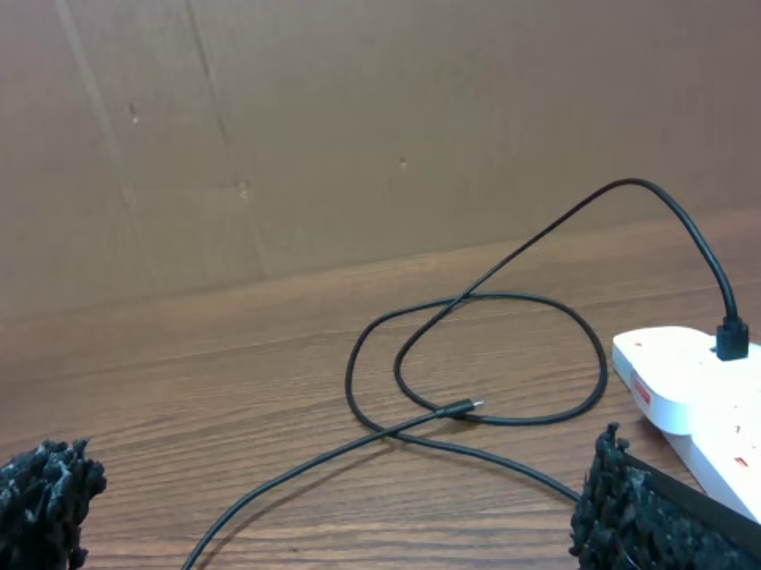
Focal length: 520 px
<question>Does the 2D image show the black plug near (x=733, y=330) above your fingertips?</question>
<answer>yes</answer>
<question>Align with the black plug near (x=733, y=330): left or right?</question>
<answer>right</answer>
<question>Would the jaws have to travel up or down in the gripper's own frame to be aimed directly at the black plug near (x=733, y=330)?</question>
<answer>down</answer>
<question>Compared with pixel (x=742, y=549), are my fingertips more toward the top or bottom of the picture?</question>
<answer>top</answer>
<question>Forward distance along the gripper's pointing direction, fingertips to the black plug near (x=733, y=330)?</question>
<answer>about 16.7 cm</answer>
